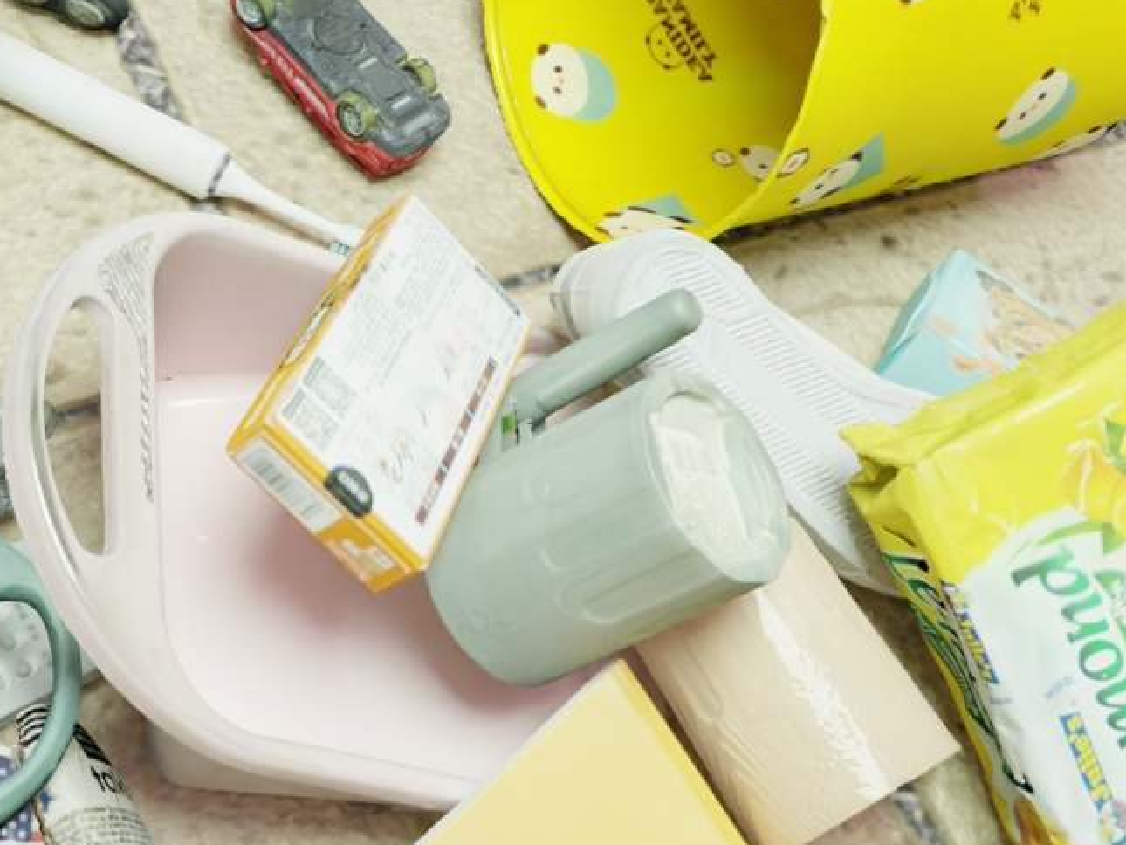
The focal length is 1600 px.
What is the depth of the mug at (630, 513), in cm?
57.2
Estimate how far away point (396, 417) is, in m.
0.57
